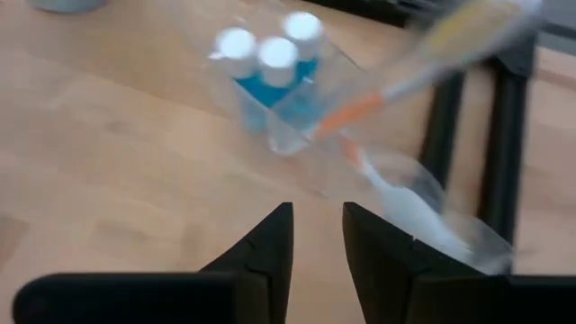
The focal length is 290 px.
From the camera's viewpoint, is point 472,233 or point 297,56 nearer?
point 297,56

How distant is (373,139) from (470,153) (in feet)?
0.283

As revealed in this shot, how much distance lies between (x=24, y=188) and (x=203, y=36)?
0.693 feet

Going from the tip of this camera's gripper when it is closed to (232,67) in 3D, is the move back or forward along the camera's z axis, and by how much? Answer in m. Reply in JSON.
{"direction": "forward", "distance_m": 0.070}

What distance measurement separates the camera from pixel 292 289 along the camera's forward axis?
0.220 metres

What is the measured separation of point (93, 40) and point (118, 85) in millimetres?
64

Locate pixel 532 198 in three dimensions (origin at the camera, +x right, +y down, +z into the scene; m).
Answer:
(0.201, 0.029, 0.238)

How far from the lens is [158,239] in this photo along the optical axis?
0.231 meters

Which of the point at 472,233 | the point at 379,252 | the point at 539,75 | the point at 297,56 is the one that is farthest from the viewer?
the point at 539,75

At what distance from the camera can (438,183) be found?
0.239 metres

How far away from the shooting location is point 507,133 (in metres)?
0.249

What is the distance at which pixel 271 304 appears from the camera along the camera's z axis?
5.8 centimetres

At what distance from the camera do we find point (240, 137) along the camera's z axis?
10.30 inches

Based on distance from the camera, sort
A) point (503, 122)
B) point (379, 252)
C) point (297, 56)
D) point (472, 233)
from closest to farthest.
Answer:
point (379, 252)
point (297, 56)
point (472, 233)
point (503, 122)

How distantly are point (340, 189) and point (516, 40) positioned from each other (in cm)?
23.0

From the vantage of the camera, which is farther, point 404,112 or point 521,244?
point 404,112

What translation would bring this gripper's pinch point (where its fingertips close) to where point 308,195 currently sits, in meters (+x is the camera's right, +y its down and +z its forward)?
(0.005, 0.009, 0.135)

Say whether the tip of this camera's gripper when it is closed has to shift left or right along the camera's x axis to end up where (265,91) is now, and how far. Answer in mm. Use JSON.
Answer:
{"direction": "left", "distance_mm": 27}

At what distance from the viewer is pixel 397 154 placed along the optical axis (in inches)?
10.09

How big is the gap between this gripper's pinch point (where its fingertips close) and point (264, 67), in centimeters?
10.6

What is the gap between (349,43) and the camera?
0.297 m

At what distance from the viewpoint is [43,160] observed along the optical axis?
251 mm

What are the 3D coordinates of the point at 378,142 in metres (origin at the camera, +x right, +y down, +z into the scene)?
(0.080, -0.018, 0.260)

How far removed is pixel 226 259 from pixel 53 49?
0.346 metres

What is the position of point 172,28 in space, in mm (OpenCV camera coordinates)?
(-122, -141, 301)

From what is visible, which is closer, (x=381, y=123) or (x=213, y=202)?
(x=213, y=202)

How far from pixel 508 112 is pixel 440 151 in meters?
0.075
